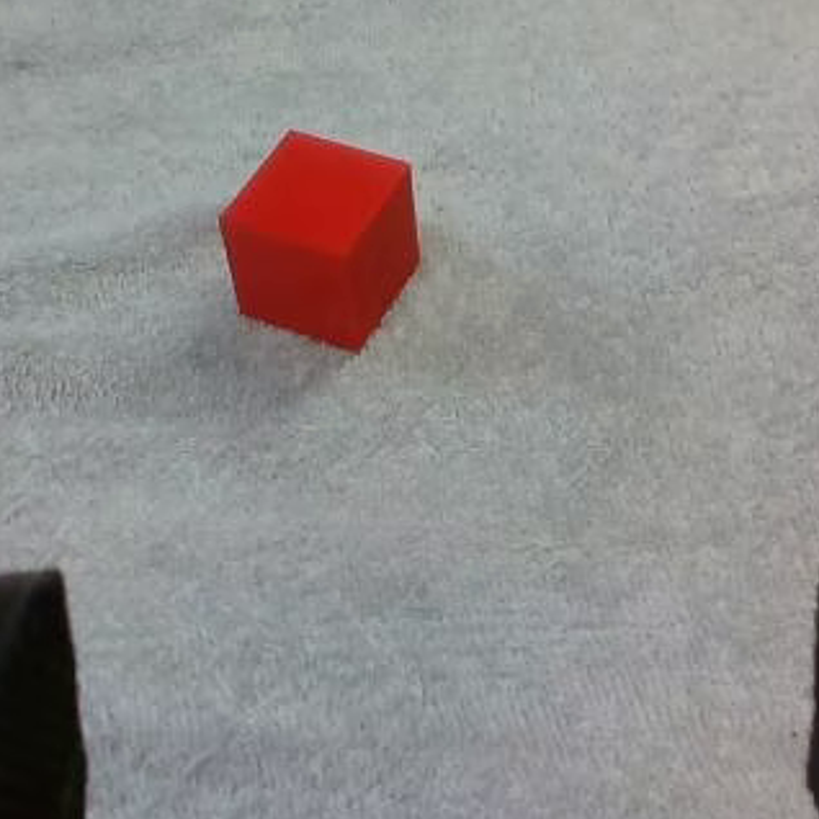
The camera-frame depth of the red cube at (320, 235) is 0.415 meters.
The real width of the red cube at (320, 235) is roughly 0.058 meters.
